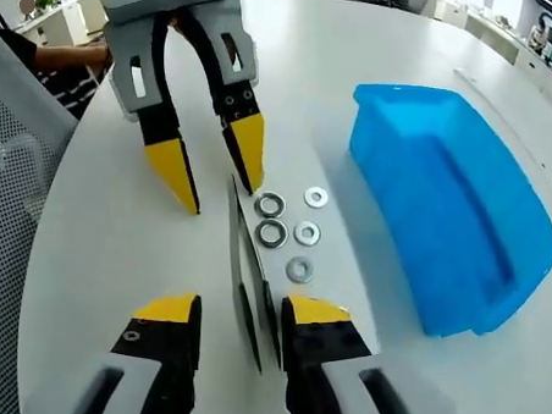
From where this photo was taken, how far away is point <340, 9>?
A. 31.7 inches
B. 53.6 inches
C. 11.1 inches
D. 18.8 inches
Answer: D. 18.8 inches
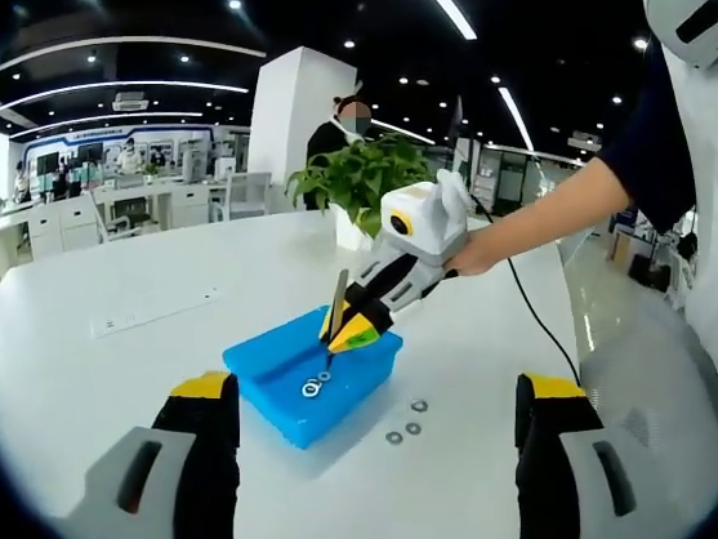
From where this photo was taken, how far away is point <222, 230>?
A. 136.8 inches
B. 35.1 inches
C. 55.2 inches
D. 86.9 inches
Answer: B. 35.1 inches
